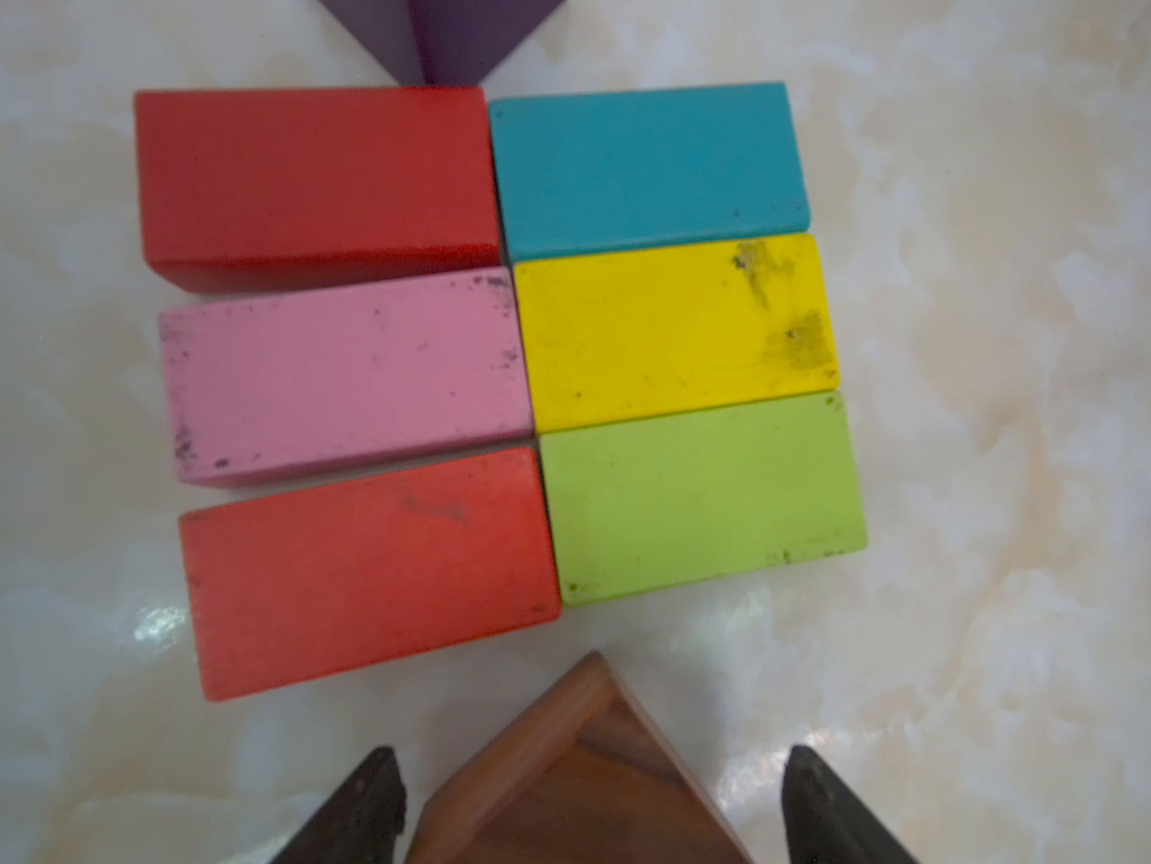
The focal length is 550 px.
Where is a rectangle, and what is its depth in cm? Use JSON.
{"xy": [499, 369], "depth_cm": 9.6}
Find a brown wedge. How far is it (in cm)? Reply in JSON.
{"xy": [583, 829], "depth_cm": 8.2}
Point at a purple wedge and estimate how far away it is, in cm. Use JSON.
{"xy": [430, 32], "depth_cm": 9.5}
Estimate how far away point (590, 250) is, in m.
0.101
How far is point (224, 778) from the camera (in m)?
0.100
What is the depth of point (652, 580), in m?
0.098
